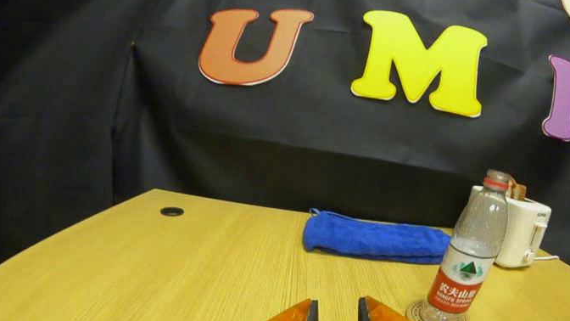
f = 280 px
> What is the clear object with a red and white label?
A plastic water bottle
> Tell me by how much the point at [116, 142] is farther from the camera than the point at [132, 271]. Measure in centimeters.
Approximately 41.8 centimetres.
> From where this photo was taken, how far away is the point at [183, 198], in centimeters?
Approximately 66.9 centimetres.
> Would the folded blue towel at [373, 238] be more than 30 centimetres from the camera in this shot?
Yep.
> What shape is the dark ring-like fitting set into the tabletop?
Round
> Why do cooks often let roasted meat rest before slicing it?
Resting helps the meat keep more of its juices when it is cut.
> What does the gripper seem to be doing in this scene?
Reaching toward items on a table
> How far is it from the point at [476, 81] over to the folded blue towel at [373, 238], in centimeters?
Approximately 51.9 centimetres.
